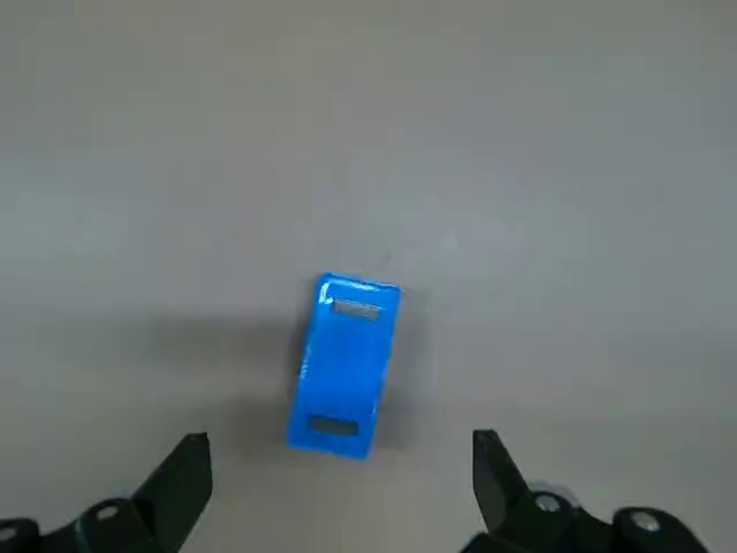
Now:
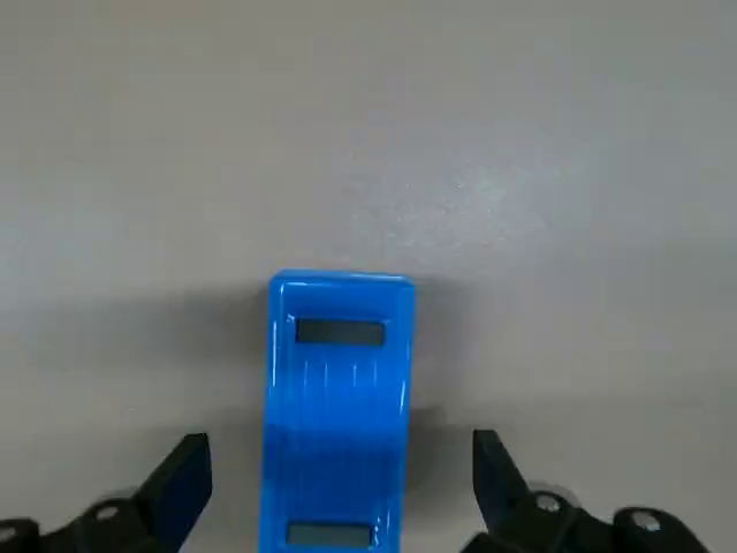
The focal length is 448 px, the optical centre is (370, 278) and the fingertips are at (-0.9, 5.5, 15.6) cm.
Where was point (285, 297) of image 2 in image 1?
[327, 287]
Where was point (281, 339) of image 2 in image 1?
[322, 314]
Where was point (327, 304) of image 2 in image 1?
[350, 295]
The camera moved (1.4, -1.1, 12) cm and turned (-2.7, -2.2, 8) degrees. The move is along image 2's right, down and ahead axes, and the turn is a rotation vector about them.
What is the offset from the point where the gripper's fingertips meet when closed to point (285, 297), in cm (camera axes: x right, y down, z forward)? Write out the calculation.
Match in image 1: (327, 287)
Lens distortion: small
Without the rotation = (327, 287) rotated by (2.7, 2.2, -8) degrees = (344, 271)
Shift in x = 344 - 285 = 59 px
Pixels from centre = 344 - 370 = -26 px
Depth = (focal length · move right - pixels from centre · move ahead) / shift = (448 · 1.4 - (-26) · 12) / 59 = (627.2 - (-312)) / 59 = 939.2 / 59 = 15.9 cm
Right of the camera = (x - centre x) · depth / focal length = (285 - 370) · 15.9 / 448 = -3.0 cm
Down from the camera = (y - centre y) · depth / focal length = (297 - 278) · 15.9 / 448 = 0.7 cm
From the fingertips = (right, down, depth) - fingertips = (-3.0, 0.7, 15.9) - (-0.9, 5.5, 15.6) = (-2.1, -4.8, 0.3) cm
Between the fingers? no
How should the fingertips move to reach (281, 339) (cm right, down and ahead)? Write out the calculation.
Match in image 1: (322, 314)
Lens distortion: small
Without the rotation = (322, 314) rotated by (2.7, 2.2, -8) degrees = (343, 298)
Shift in x = 343 - 281 = 62 px
Pixels from centre = 343 - 370 = -27 px
Depth = (focal length · move right - pixels from centre · move ahead) / shift = (448 · 1.4 - (-27) · 12) / 62 = (627.2 - (-324)) / 62 = 951.2 / 62 = 15.3 cm
Right of the camera = (x - centre x) · depth / focal length = (281 - 370) · 15.3 / 448 = -3.0 cm
Down from the camera = (y - centre y) · depth / focal length = (339 - 278) · 15.3 / 448 = 2.1 cm
From the fingertips = (right, down, depth) - fingertips = (-3.0, 2.1, 15.3) - (-0.9, 5.5, 15.6) = (-2.1, -3.4, -0.3) cm
Between the fingers? no
